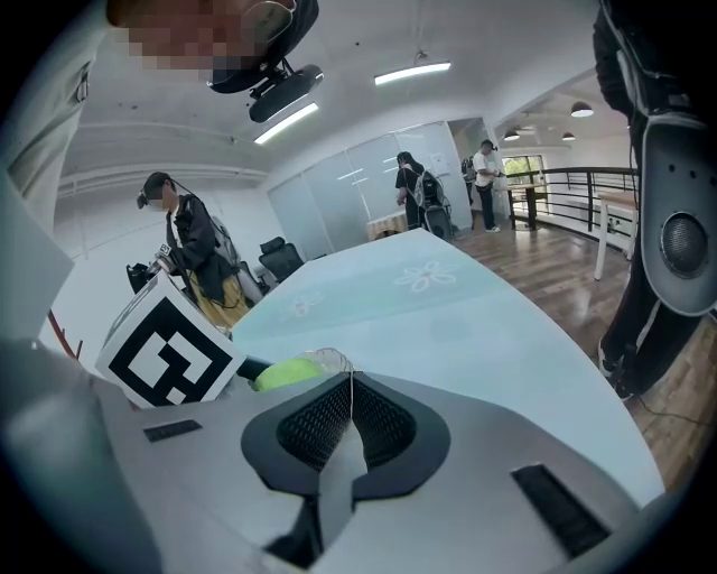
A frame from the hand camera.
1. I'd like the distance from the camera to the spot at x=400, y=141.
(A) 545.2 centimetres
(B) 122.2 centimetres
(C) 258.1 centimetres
C
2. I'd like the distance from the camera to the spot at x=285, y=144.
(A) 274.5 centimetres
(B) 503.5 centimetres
A
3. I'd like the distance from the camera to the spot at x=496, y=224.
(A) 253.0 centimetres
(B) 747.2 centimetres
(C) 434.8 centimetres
A
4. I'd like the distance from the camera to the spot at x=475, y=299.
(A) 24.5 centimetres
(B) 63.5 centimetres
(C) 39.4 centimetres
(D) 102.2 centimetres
A
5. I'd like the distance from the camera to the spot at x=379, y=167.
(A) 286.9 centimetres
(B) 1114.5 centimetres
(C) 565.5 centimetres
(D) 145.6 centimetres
A
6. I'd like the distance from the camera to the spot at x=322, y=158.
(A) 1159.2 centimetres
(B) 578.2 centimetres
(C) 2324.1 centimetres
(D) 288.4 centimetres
D
